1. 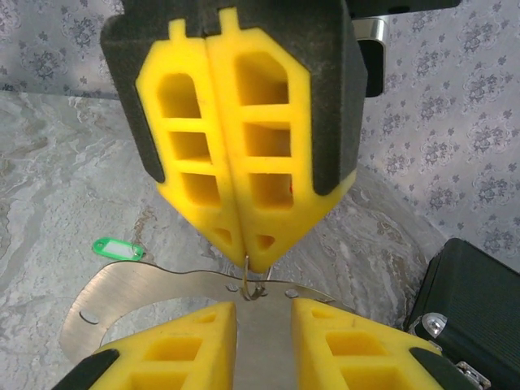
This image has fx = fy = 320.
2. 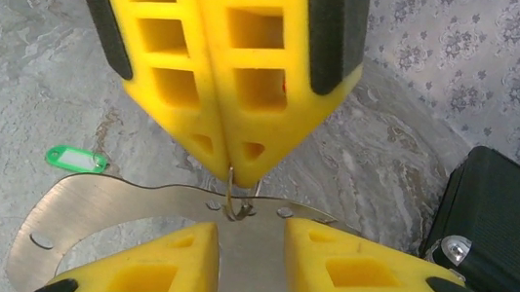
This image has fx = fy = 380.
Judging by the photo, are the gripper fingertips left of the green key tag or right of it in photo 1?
right
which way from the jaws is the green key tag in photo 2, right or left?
left
